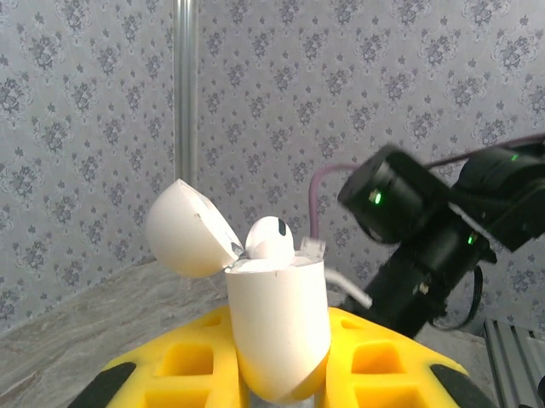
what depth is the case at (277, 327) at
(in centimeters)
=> 6.2 centimeters
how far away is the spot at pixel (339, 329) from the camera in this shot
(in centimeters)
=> 7.4 centimeters
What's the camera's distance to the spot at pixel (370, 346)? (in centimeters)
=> 6.8 centimeters
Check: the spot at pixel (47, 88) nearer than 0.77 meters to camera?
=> Yes
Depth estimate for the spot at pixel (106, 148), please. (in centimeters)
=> 64.7 centimeters
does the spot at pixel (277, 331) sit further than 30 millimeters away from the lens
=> Yes
